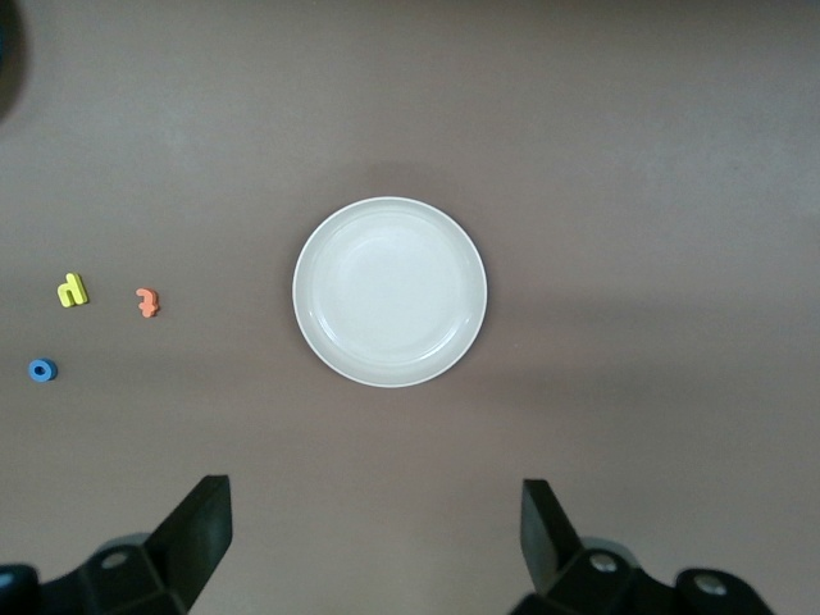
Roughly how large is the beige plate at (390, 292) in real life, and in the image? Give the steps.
Physical span ≈ 19.9 cm
Edges: (292, 292), (487, 292)
Span in the image = 487 − 292 = 195 px
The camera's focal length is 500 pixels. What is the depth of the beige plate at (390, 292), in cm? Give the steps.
Distance from the camera = focal length × physical span / span in the image = 500 × 19.9 / 195 = 51.0 cm
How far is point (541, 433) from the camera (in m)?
0.563
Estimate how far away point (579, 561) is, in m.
0.106
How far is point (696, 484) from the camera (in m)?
0.577
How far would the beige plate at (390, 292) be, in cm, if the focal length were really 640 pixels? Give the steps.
Distance from the camera = focal length × physical span / span in the image = 640 × 19.9 / 195 = 65.3 cm
